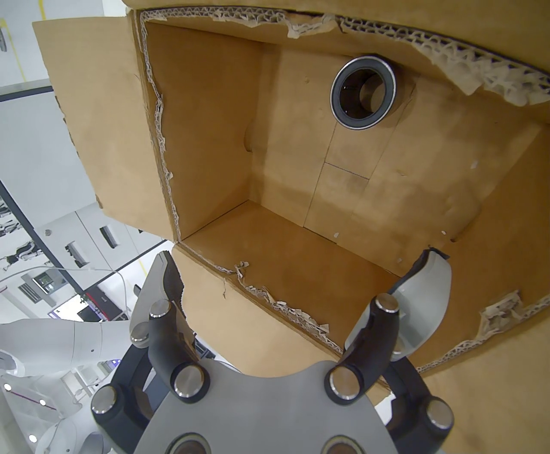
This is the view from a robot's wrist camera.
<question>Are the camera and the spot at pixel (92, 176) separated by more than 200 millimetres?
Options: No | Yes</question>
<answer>Yes</answer>
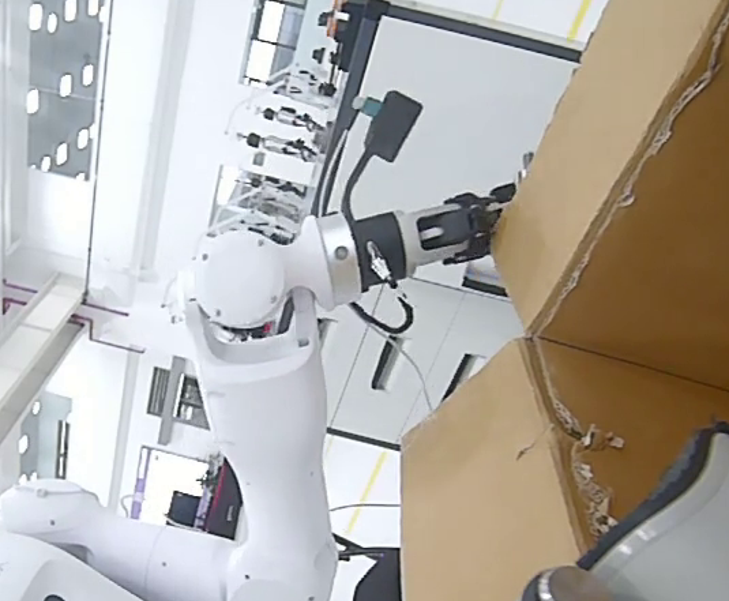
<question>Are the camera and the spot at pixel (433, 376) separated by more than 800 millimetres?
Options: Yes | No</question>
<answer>Yes</answer>
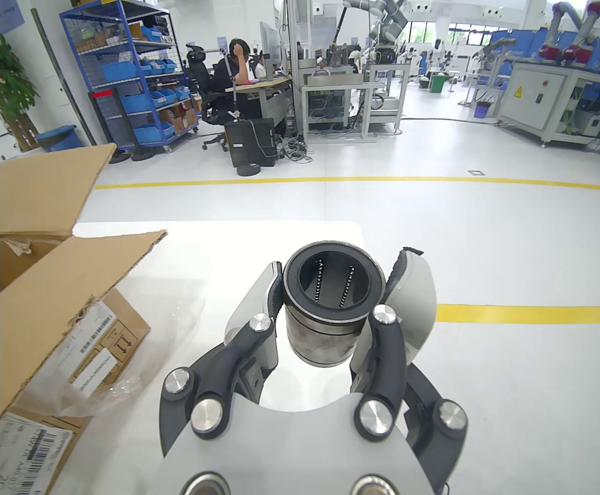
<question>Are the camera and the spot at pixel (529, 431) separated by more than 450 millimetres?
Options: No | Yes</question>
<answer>Yes</answer>
